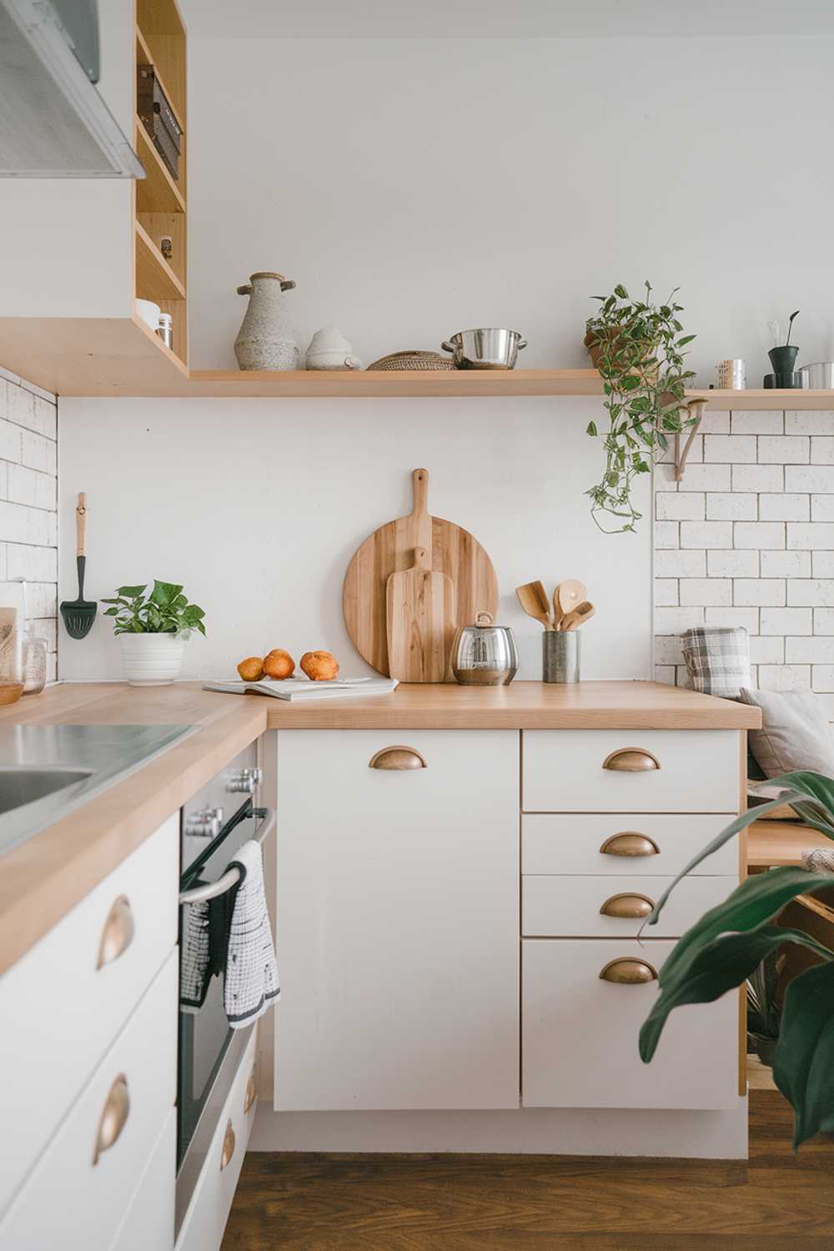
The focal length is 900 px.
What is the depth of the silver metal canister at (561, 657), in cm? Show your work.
Edge pixels: (560, 630), (560, 685)
Physical span ~ 14.5 cm
Span in pixels = 685 - 630 = 55 px
Depth = focal length * physical span / span in pixels = 900 * 14.5 / 55 = 237.3 cm
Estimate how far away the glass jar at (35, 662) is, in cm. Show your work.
Edge pixels: (35, 637), (35, 693)
Physical span ~ 12.8 cm
Span in pixels = 693 - 637 = 56 px
Depth = focal length * physical span / span in pixels = 900 * 12.8 / 56 = 205.7 cm
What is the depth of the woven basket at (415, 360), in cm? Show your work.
Edge pixels: (369, 364), (454, 363)
Physical span ~ 21.4 cm
Span in pixels = sqrt((454 - 369)**2 + (364 - 363)**2) = 85 px
Depth = focal length * physical span / span in pixels = 900 * 21.4 / 85 = 226.6 cm
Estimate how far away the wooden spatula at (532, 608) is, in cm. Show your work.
Edge pixels: (529, 582), (548, 630)
Physical span ~ 14.3 cm
Span in pixels = sqrt((548 - 529)**2 + (630 - 582)**2) = 52 px
Depth = focal length * physical span / span in pixels = 900 * 14.3 / 52 = 247.5 cm
